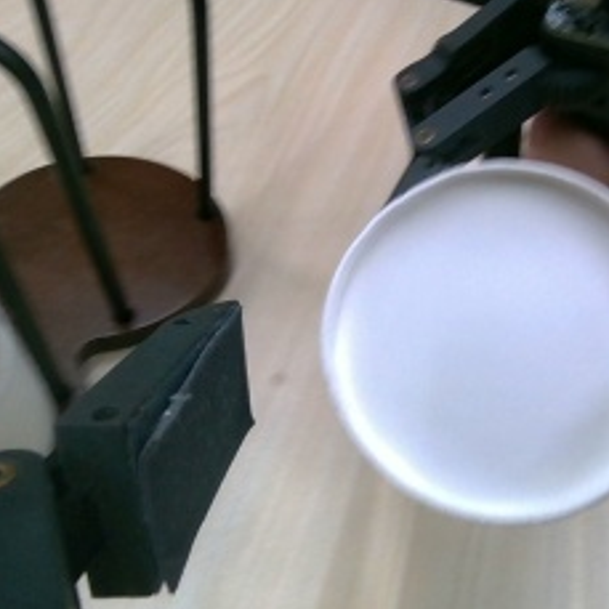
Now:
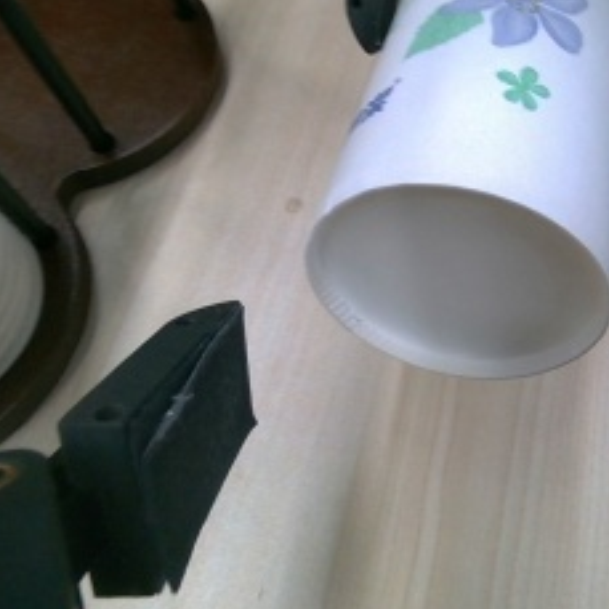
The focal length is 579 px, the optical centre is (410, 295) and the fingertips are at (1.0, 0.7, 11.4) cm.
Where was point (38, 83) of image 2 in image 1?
[78, 258]
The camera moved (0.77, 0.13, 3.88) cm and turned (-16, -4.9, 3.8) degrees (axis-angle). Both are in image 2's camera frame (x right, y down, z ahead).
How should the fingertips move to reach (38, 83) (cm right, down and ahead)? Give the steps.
Match in image 1: (78, 258)
Lens distortion: small
Without the rotation = (78, 258) rotated by (16, 4.9, -3.8) degrees = (119, 115)
Disparity in x = 119 - 38 = 81 px
Pixels from centre = 119 - 410 = -291 px
Depth = (focal length * move right - pixels from centre * move ahead) / disparity = (579 * 0.77 - (-291) * 3.88) / 81 = (445.83 - (-1129.08)) / 81 = 1574.91 / 81 = 19.4 cm
Right of the camera ~ -12.6 cm
Down from the camera ~ -7.2 cm
Offset = (right, down, depth) - fingertips = (-12.6, -7.2, 19.4) - (1.0, 0.7, 11.4) = (-13.6, -7.9, 8.0) cm
Is that point where the fingertips would close? no
